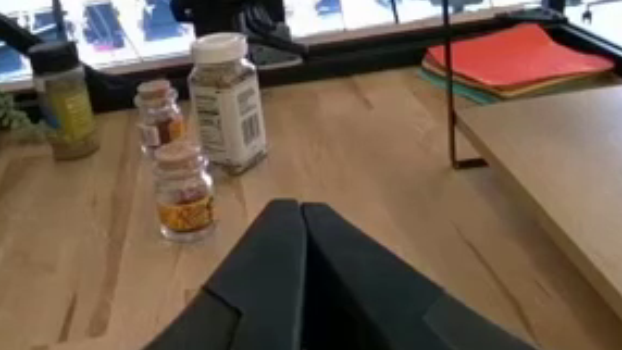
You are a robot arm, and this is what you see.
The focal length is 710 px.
| deeper object, the surface at (x=294, y=181) vs the surface at (x=468, y=83) | The surface at (x=468, y=83). |
| distance camera to the surface at (x=209, y=268) | 451 millimeters. |
| distance camera to the surface at (x=351, y=161) | 575 millimeters. |
| the surface at (x=599, y=344) depth estimate | 362 millimeters. |
| sensor-to-surface at (x=499, y=305) distance | 395 millimeters. |
